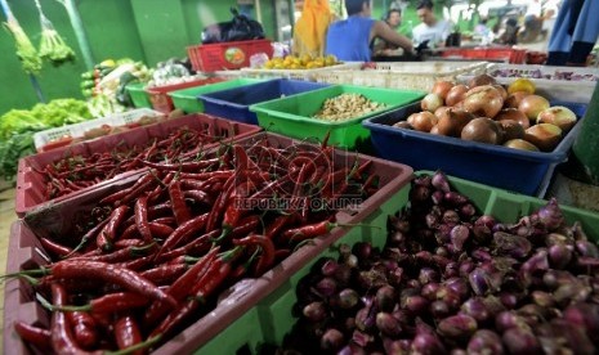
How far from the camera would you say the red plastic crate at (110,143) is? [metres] ~0.98 m
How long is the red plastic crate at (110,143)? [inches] ~24 in
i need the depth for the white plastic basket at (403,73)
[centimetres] ~94 cm
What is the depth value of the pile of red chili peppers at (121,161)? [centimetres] ~84 cm
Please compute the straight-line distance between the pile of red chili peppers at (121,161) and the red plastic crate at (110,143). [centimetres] ~18 cm
